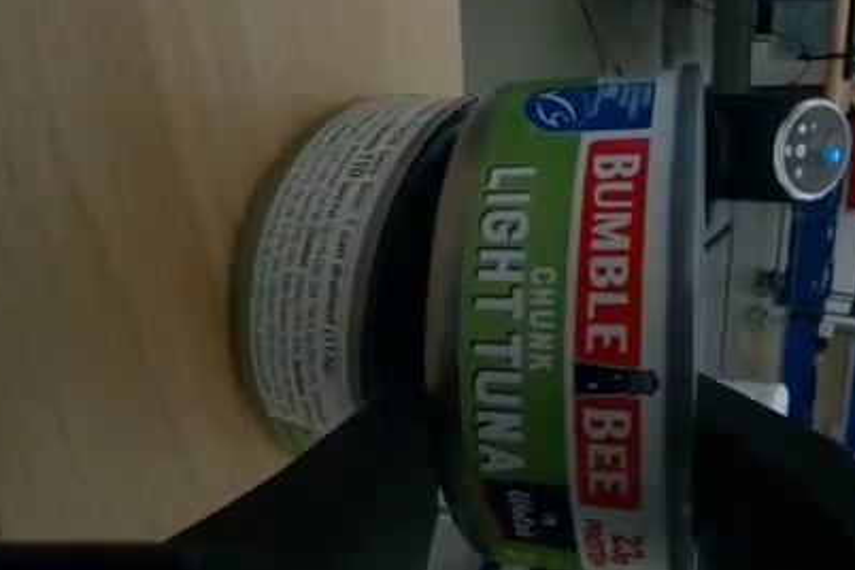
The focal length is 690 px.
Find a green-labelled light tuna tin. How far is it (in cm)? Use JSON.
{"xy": [571, 218], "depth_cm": 9.0}
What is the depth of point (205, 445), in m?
0.124
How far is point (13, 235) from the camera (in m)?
0.093
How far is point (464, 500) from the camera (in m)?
0.098
